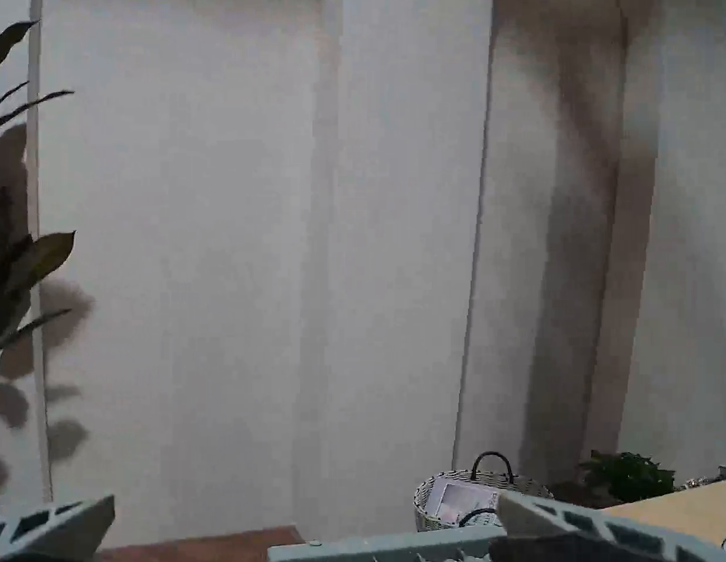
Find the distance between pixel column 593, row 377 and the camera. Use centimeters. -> I'd say 236.9 centimeters.
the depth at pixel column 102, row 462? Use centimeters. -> I'd estimate 163.2 centimeters.
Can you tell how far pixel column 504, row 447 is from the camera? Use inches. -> I'd say 88.9 inches.
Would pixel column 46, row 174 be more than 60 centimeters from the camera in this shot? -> Yes
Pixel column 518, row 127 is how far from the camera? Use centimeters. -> Depth: 210.5 centimeters.
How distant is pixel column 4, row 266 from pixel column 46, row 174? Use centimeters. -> 35.1 centimeters
